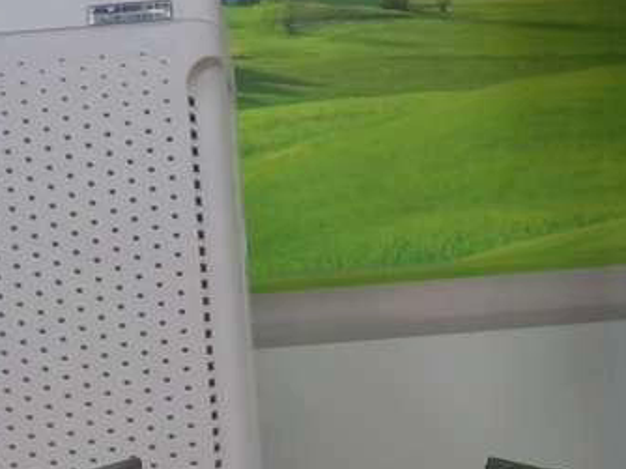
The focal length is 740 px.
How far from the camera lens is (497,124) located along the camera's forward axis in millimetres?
1158

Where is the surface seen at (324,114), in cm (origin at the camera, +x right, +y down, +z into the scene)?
(1.5, -18.1, 115.1)

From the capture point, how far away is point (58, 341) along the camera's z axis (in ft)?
1.98

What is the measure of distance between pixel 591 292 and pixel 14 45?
0.90 meters

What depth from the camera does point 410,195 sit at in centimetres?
114.9

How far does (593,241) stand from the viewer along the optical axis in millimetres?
1154

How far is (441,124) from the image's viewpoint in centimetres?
115.6

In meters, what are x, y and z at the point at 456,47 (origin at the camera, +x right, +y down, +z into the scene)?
(0.217, -0.282, 1.162)

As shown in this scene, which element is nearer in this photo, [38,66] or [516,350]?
[38,66]

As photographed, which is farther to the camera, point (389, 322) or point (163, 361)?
point (389, 322)

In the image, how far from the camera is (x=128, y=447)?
0.60m

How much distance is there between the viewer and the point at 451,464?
3.713 ft

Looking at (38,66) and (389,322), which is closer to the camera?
(38,66)

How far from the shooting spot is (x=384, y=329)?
1137mm

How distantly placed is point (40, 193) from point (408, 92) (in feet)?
2.25

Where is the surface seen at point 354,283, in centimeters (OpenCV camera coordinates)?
(6.2, 7.7, 113.9)

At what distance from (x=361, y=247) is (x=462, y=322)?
0.637 ft

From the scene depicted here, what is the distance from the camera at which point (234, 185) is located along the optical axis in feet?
2.13

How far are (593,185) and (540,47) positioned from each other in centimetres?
22.5

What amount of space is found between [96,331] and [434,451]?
0.69m

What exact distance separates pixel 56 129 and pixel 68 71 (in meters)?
0.05
